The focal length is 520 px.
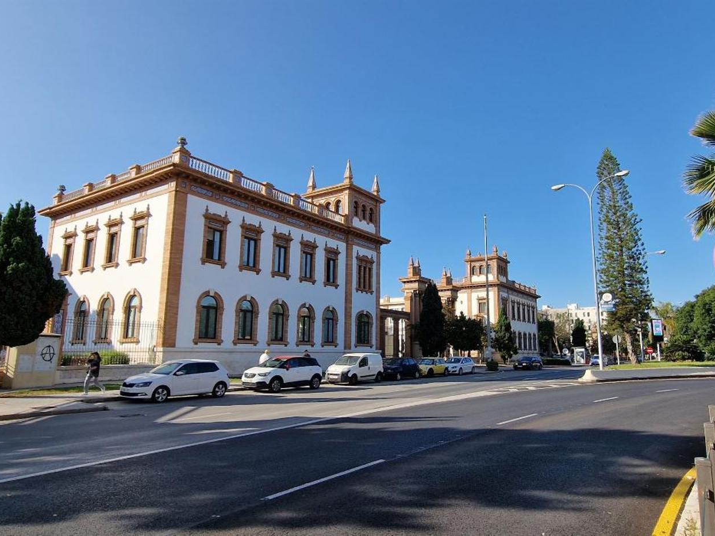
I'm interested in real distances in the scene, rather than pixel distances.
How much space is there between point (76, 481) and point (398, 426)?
6164 mm

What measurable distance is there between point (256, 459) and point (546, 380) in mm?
22894

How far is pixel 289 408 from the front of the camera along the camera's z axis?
1549cm

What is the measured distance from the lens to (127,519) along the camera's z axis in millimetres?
5456

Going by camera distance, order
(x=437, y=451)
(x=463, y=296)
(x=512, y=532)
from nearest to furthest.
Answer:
(x=512, y=532), (x=437, y=451), (x=463, y=296)

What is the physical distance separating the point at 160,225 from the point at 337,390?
44.9 ft

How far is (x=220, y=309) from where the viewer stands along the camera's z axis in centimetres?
3020

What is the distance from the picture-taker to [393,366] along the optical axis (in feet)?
108

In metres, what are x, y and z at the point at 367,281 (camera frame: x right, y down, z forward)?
(0.90, 1.10, 41.90)

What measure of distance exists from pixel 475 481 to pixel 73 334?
32.4 m

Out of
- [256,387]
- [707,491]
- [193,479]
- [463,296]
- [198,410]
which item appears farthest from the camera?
[463,296]

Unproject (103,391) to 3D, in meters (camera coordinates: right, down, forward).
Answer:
(-9.19, 4.51, 19.92)

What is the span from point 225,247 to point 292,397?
13650 mm

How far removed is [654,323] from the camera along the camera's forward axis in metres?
38.8

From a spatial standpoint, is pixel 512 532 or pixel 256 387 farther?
pixel 256 387

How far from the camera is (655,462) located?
24.8ft

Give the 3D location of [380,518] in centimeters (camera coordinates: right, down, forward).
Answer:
(24, 253, 529)

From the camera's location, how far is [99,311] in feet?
105

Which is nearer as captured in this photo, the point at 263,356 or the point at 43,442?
the point at 43,442

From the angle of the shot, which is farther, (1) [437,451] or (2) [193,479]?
(1) [437,451]

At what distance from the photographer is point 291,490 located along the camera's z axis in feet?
20.6

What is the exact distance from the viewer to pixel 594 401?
15.8 m

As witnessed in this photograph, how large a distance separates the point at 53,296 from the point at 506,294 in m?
60.6
